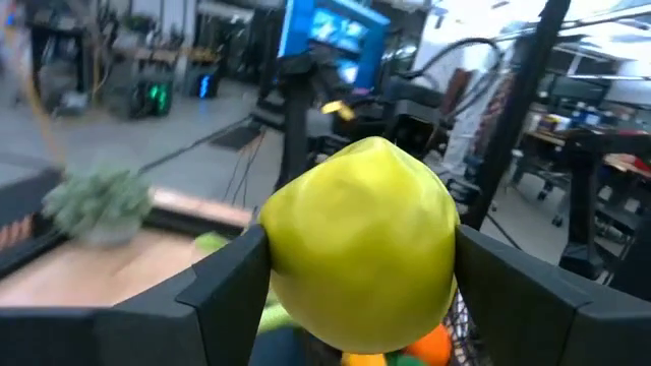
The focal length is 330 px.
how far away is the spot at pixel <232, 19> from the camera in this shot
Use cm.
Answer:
~532.7 centimetres
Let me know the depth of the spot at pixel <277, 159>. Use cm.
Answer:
~411.4 centimetres
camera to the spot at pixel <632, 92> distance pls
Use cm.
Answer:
~437.8 centimetres
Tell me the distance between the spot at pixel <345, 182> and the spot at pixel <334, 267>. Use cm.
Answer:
~2.5 centimetres
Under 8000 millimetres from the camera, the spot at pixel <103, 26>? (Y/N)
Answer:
Y
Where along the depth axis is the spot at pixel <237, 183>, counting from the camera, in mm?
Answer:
~3199 millimetres
